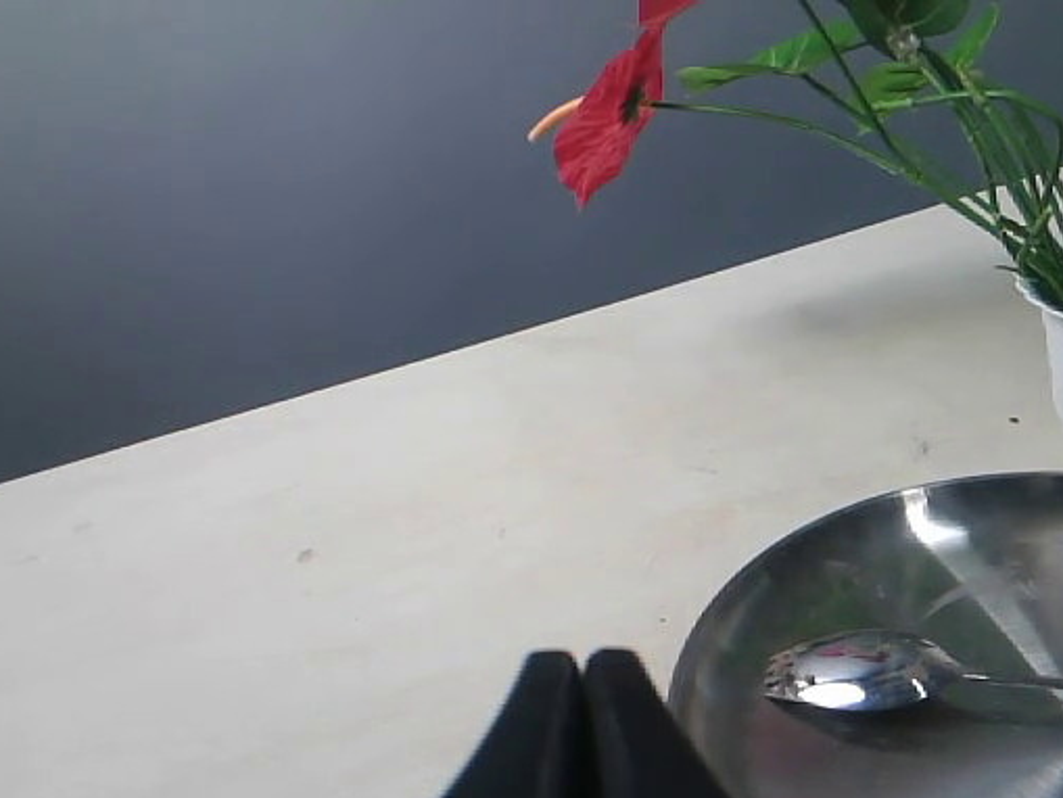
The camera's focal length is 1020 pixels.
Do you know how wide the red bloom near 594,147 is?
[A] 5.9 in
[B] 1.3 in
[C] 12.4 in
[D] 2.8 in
B
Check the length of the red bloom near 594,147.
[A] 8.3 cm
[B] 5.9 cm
A
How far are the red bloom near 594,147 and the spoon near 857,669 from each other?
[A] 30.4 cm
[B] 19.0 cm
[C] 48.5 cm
A
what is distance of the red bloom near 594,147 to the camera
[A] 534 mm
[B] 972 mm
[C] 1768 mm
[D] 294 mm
A
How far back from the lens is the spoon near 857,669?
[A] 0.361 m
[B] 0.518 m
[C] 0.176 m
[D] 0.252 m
A
